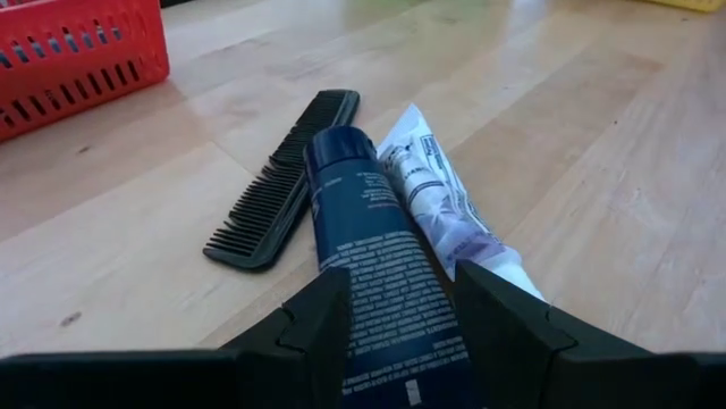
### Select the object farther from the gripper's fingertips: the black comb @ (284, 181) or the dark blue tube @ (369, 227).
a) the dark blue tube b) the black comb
b

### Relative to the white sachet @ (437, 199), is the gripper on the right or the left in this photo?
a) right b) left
b

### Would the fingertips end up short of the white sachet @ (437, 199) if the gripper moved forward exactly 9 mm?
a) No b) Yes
b

